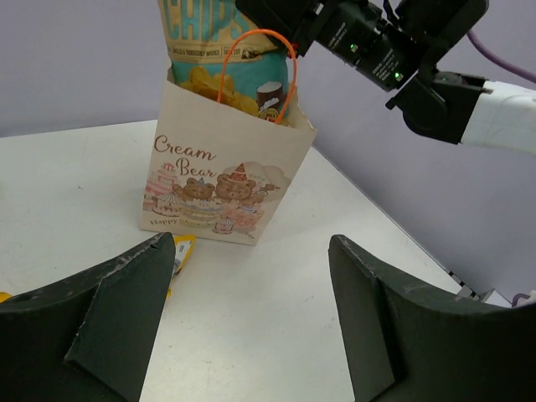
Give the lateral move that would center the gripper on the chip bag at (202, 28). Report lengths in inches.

2.5 in to the left

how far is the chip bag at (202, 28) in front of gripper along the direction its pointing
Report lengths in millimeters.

303 mm

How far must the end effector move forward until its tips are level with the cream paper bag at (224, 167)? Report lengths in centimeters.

25.0 cm

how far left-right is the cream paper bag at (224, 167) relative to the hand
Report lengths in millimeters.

49 mm to the left

